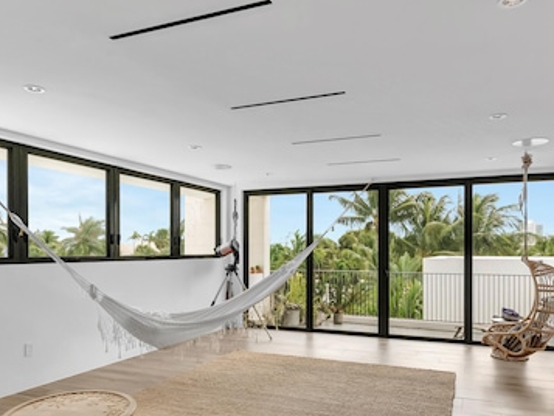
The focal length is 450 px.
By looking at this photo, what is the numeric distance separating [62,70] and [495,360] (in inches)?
175

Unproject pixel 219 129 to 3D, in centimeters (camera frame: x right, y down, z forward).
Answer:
(-43, -59, 358)

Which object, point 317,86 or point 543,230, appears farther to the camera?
point 543,230

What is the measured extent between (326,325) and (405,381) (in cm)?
251

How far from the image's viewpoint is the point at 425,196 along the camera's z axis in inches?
225

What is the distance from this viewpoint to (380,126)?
135 inches

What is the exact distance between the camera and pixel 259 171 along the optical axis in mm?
5482

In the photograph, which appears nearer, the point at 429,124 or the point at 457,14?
the point at 457,14

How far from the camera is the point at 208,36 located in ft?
6.60

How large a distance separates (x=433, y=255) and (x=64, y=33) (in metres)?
4.87

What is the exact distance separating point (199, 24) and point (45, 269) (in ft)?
9.44

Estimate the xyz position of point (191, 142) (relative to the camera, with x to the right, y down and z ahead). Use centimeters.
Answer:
(-72, -55, 399)

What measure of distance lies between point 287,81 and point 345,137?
1.34 m

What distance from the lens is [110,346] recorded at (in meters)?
4.52

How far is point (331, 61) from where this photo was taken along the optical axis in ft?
7.42

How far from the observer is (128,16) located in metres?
1.86

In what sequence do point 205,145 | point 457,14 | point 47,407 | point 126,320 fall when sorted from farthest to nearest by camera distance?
point 205,145 > point 126,320 > point 47,407 > point 457,14

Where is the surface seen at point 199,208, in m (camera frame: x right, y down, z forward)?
(-1.05, 0.03, 6.26)

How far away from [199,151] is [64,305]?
1836mm

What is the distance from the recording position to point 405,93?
8.89 ft

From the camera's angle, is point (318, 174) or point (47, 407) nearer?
point (47, 407)

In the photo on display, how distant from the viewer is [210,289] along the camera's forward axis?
611 centimetres

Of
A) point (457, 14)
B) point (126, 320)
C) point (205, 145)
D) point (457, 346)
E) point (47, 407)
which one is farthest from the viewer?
point (457, 346)
